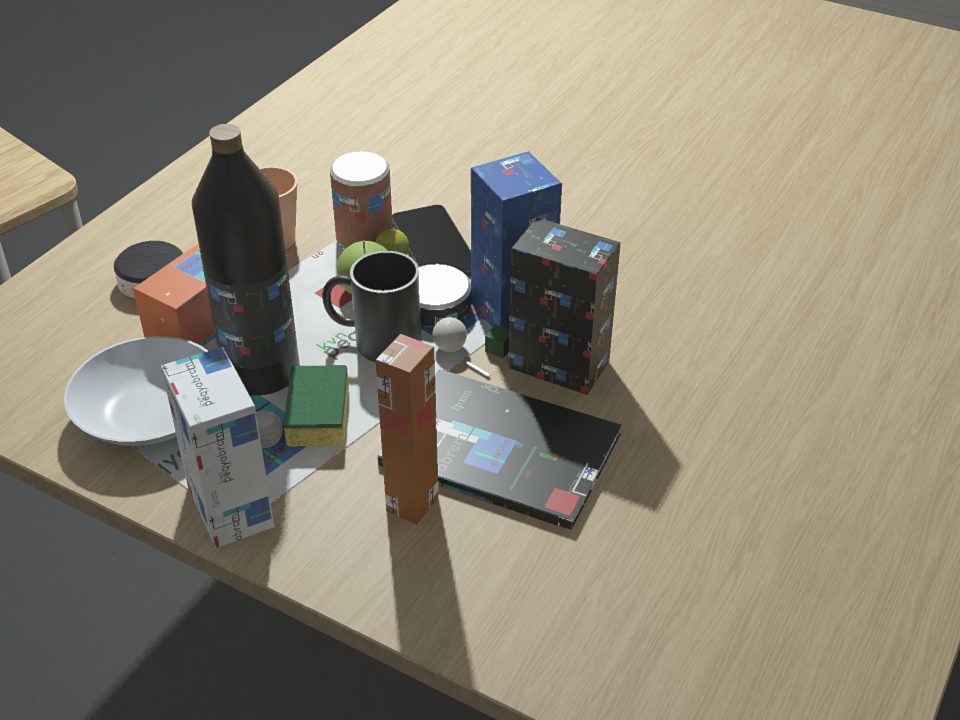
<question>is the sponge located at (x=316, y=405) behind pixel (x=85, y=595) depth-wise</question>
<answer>no</answer>
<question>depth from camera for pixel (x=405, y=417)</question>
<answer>about 1.15 metres</answer>
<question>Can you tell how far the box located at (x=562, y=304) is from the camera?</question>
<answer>about 1.32 metres</answer>
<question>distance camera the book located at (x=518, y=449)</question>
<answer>about 1.31 metres</answer>
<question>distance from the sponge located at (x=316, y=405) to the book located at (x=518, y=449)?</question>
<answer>about 0.22 metres</answer>
